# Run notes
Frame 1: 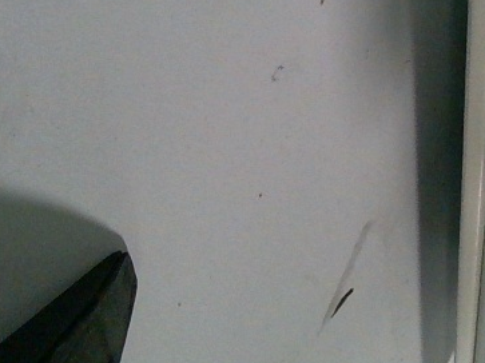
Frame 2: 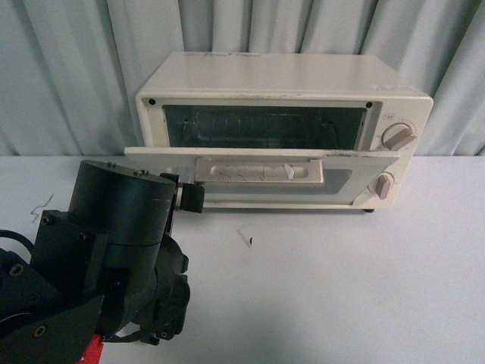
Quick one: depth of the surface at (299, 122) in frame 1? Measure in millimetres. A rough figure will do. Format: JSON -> {"result_mm": 136}
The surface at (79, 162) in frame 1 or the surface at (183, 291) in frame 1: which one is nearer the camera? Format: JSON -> {"result": "surface at (79, 162) in frame 1"}
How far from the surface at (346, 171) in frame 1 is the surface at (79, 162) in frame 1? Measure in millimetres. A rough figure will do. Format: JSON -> {"result_mm": 94}
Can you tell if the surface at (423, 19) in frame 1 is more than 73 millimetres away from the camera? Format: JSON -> {"result": true}
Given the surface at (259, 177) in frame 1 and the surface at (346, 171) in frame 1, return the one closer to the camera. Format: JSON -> {"result": "surface at (259, 177) in frame 1"}
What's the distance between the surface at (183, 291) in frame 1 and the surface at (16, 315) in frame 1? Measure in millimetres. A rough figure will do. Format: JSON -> {"result_mm": 37}
